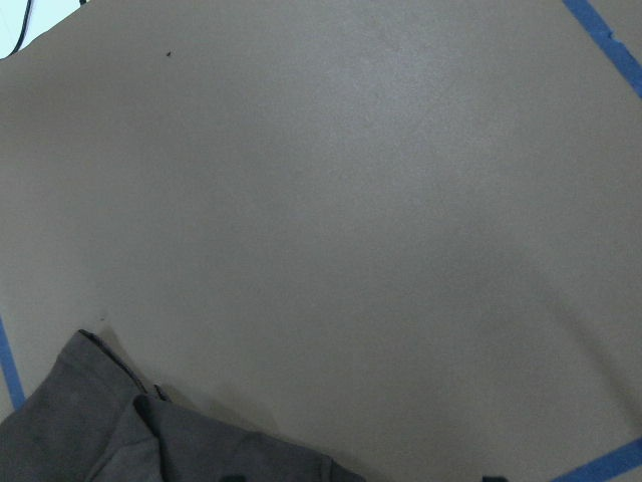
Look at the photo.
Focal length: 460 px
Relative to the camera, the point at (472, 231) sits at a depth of 24.2 cm.
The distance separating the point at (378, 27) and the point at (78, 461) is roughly 31.3 cm.
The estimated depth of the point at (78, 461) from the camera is 27.5 cm.
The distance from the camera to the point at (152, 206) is 29.2 cm.
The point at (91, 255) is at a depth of 29.7 cm.
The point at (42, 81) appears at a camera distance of 33.3 cm.
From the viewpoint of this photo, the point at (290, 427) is 24.8 cm away.
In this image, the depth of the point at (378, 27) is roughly 27.6 cm.
